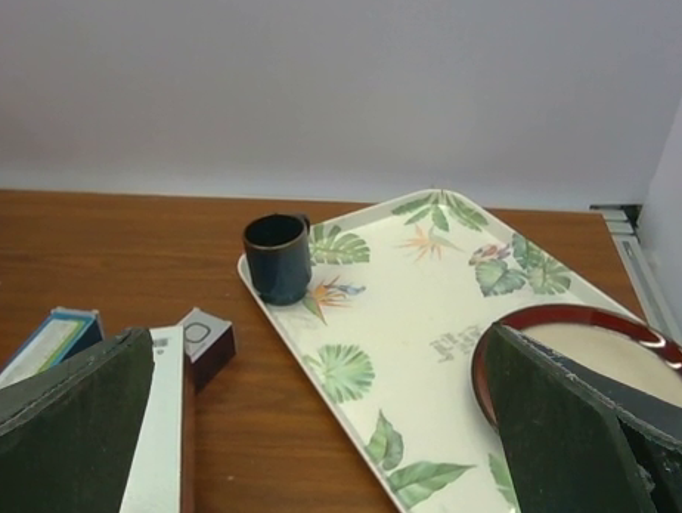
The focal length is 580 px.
**Can you tell how far the surface at <403, 192> is from the camera?
1. 3.773 m 2. 1.728 m 3. 0.792 m**
3. 0.792 m

**How far back from the lens is the surface at <356, 252>?
1. 0.676 m 2. 1.351 m 3. 0.338 m**
1. 0.676 m

**Guess how far the surface at <551, 263> is from the lens.
1. 0.417 m 2. 1.512 m 3. 0.640 m 4. 0.984 m**
3. 0.640 m

**Depth of the surface at <667, 148> from the viewer?
1. 0.171 m 2. 0.349 m 3. 0.710 m**
3. 0.710 m

**Quick one: depth of the surface at <319, 87>?
1. 0.322 m 2. 0.721 m 3. 1.078 m 4. 0.481 m**
2. 0.721 m

